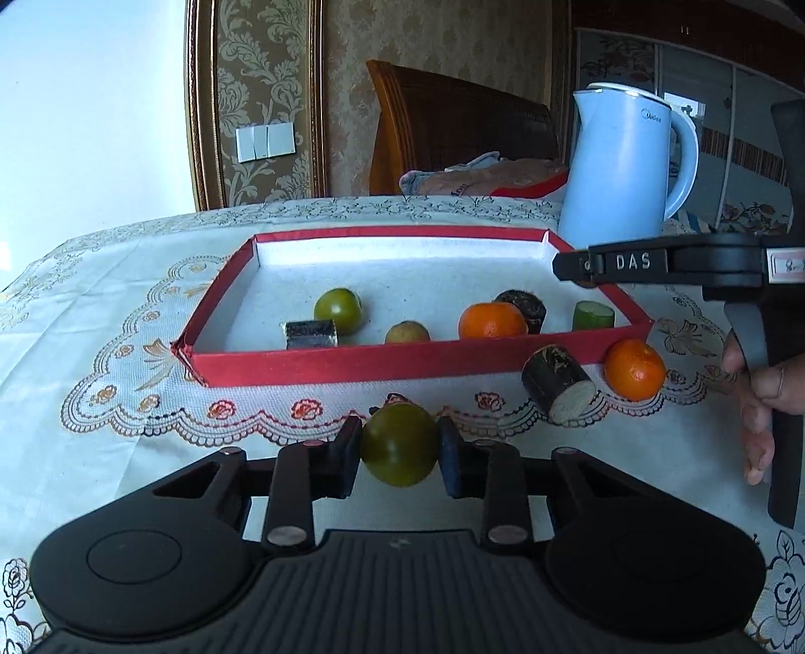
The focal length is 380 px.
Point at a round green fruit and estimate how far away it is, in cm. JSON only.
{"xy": [399, 456], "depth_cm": 13.1}
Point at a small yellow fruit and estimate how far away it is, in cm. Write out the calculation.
Position in the image: (408, 332)
Edge pixels: (387, 332), (428, 331)
Apparent size = √((428 − 387)² + (332 − 331)²) = 41 px
Actual size ≈ 2.5 cm
Distance from the camera = focal length × actual size ÷ apparent size = 380 × 2.5 ÷ 41 = 23.2 cm
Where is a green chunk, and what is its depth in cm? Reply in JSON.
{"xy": [594, 316], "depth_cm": 24.3}
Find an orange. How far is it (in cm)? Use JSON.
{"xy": [635, 370], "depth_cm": 20.1}
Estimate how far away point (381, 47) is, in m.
1.036
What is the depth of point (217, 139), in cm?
73.6
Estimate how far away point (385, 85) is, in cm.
103.7
